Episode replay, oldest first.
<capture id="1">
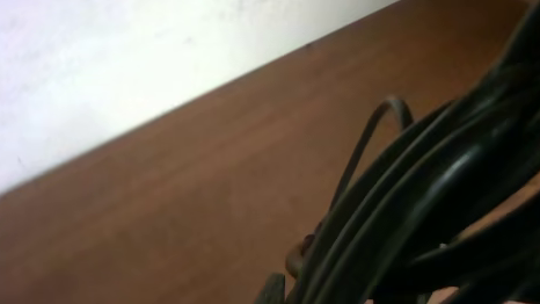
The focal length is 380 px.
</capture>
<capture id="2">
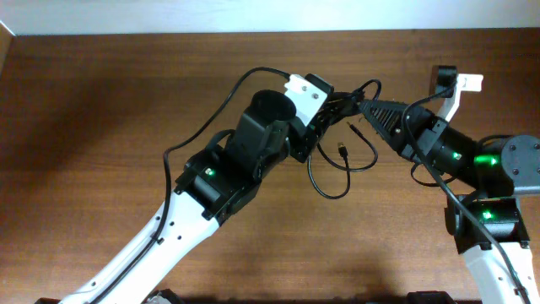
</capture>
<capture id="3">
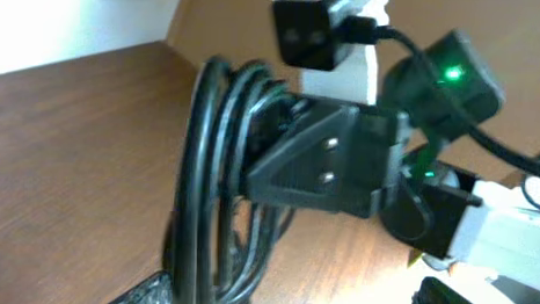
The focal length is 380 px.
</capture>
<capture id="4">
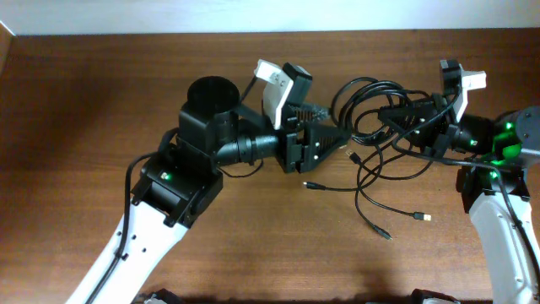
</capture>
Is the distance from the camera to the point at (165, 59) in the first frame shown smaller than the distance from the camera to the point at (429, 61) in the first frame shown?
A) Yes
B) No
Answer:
A
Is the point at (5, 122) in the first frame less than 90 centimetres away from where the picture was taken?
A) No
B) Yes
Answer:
B
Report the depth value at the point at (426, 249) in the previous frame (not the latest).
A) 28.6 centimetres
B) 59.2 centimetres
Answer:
A
